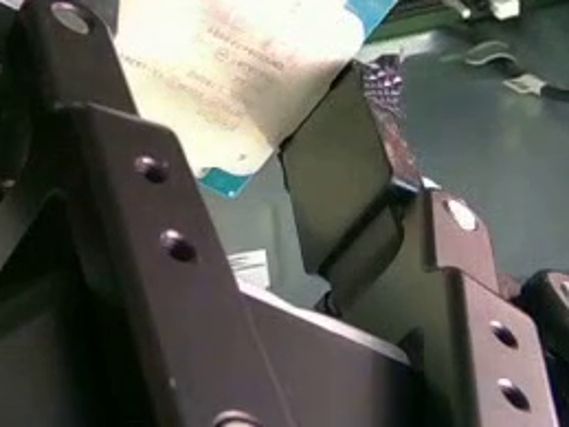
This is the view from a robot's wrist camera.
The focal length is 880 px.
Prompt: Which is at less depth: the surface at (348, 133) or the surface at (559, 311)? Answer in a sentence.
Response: The nearer one is the surface at (559, 311).

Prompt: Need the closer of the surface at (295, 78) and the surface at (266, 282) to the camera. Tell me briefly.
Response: Closer: the surface at (295, 78)

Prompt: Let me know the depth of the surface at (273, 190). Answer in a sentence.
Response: I'd estimate 11.8 inches.

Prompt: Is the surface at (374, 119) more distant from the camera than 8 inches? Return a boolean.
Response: False

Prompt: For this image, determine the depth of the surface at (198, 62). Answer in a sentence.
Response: The camera is 5.6 inches from the surface at (198, 62).

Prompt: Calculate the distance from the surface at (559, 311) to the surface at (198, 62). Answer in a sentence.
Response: The distance is about 2.6 inches.

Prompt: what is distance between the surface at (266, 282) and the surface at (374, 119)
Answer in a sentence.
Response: I'd say 5.6 inches.

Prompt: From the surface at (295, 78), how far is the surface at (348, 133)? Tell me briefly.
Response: Somewhere around 0.6 inches.

